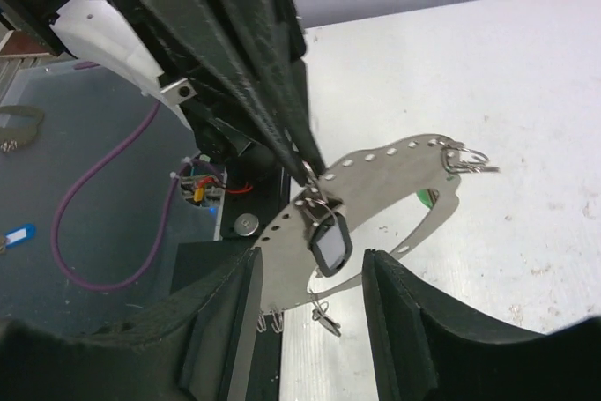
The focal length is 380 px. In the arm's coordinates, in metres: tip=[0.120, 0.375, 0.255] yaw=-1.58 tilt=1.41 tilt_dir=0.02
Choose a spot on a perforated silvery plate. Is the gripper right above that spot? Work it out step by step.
Perforated silvery plate: pixel (374, 176)
Going straight down, the gripper lands at: (320, 275)
Error right in the image ≈ 0.027 m
Error up in the image ≈ 0.035 m
Image right, in the arm's axes = (cos(yaw), sin(yaw)) = (cos(-1.58), sin(-1.58)) = (-0.009, -1.000)
Image up, in the arm's axes = (-sin(yaw), cos(yaw)) = (1.000, -0.009)
Move = error right × image right + error up × image up = 0.027 × (-0.009, -1.000) + 0.035 × (1.000, -0.009) = (0.035, -0.027) m
Target = tip + move = (0.120, 0.375) + (0.035, -0.027) = (0.155, 0.348) m
Length of the move = √(0.035² + (-0.027)²) = 0.044 m
Lined up (within 0.02 m)? 0.044 ≥ 0.02, so no
